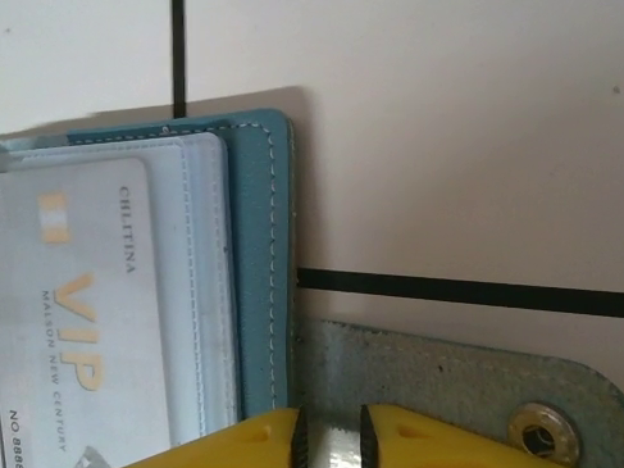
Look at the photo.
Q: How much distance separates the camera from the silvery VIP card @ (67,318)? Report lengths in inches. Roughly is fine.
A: approximately 5 inches
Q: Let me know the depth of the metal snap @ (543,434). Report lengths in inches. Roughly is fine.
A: approximately 3 inches
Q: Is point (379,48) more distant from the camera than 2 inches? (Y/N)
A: Y
